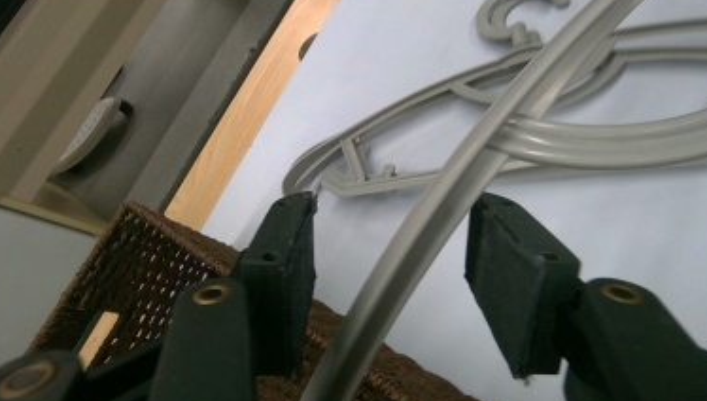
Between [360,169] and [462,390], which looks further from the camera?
[360,169]

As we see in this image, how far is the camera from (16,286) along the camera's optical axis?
1205 millimetres

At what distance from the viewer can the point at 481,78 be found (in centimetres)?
33.5

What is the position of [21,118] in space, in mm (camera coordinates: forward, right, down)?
(1127, -925, -229)

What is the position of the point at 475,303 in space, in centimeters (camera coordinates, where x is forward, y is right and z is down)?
(28.5, 8.5, 7.2)

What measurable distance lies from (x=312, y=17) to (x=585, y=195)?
1.276ft

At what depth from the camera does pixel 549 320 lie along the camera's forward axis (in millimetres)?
74

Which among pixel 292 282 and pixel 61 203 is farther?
pixel 61 203

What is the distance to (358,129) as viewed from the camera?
361 millimetres

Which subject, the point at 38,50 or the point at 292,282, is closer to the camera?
the point at 292,282

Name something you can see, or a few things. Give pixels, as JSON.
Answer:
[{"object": "tangled hangers", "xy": [611, 135]}, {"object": "hanger", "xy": [422, 248]}]

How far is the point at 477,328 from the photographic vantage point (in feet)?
0.914

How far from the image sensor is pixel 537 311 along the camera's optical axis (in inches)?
2.90

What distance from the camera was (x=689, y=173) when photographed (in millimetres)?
260

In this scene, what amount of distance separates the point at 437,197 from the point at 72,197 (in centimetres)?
194.2

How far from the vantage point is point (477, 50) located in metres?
0.365

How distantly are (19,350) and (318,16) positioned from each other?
1426mm

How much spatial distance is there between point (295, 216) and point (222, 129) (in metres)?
0.453
